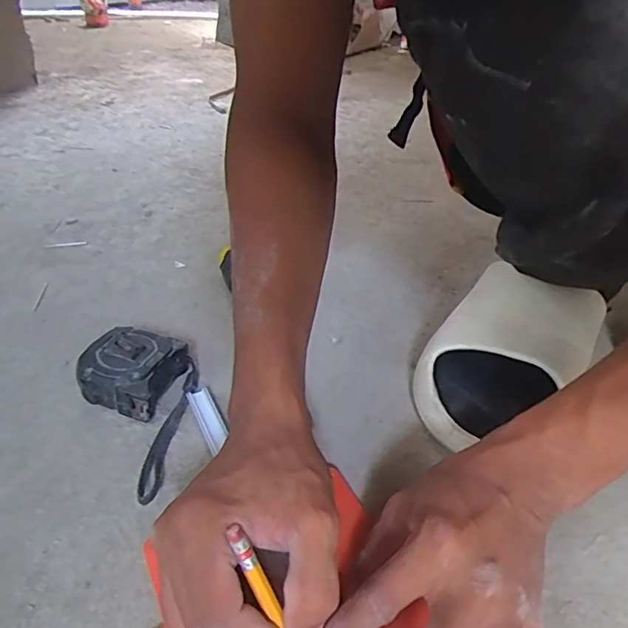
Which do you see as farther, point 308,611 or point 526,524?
point 526,524

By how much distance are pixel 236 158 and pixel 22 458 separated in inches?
9.94

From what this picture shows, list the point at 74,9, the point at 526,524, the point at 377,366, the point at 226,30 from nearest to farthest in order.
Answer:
1. the point at 526,524
2. the point at 377,366
3. the point at 226,30
4. the point at 74,9

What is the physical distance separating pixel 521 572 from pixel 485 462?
0.054 meters

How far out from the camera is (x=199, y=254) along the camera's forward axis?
594mm

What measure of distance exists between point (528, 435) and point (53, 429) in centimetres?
31.6

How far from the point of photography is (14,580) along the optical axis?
29.2 cm

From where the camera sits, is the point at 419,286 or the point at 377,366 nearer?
the point at 377,366

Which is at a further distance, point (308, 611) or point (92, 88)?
point (92, 88)

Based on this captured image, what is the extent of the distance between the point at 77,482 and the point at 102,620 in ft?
0.313

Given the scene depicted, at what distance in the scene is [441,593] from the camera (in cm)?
24.0

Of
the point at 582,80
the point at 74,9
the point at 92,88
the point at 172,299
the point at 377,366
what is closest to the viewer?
the point at 582,80

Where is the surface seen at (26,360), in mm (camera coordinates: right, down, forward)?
(-240, 39, 446)

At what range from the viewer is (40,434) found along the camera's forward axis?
380 mm

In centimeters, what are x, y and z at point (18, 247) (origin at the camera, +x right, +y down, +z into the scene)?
(-33.2, -7.4, 60.1)

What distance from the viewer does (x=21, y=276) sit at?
0.559m

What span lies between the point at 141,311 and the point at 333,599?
34.6cm

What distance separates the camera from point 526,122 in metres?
0.174

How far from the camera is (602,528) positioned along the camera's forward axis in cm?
32.9

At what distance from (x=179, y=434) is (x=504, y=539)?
22.2 centimetres

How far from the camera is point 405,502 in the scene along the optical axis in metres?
0.286

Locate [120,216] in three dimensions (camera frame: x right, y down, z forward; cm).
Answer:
(-24.0, -12.1, 66.2)

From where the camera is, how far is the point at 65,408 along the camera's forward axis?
0.396m
